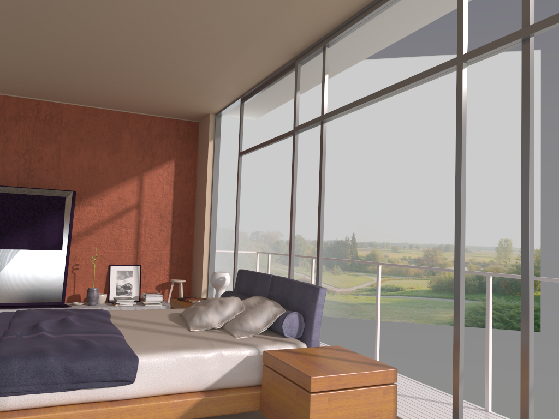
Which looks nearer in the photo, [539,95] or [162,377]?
[162,377]

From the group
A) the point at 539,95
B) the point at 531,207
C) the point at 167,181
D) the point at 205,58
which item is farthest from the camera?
the point at 539,95

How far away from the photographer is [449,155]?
22667 mm

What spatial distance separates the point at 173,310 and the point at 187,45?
8.50 ft

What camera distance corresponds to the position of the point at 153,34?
456 centimetres

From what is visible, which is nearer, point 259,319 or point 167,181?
point 259,319

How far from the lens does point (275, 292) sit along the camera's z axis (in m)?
4.08

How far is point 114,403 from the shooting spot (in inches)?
108

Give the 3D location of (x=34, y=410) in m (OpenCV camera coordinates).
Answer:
(-1.31, 1.08, 2.60)

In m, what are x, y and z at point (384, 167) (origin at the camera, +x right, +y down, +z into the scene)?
(5.07, -2.04, 23.37)

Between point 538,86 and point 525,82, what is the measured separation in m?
22.5

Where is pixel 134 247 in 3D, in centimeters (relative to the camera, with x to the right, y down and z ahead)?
(-221, 59, 736)

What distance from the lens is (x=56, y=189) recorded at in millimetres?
6941

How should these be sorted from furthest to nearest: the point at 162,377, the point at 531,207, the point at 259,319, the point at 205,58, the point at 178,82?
the point at 178,82, the point at 205,58, the point at 259,319, the point at 162,377, the point at 531,207

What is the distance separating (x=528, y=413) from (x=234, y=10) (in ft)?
11.5

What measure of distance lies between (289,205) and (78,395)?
71.5ft

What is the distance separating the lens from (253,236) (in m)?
24.8

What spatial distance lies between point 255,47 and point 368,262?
95.7 inches

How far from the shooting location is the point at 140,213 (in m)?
7.43

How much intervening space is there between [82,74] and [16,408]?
427 cm

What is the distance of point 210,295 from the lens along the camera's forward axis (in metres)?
7.22

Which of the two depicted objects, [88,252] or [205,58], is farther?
[88,252]

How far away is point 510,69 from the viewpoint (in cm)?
2227
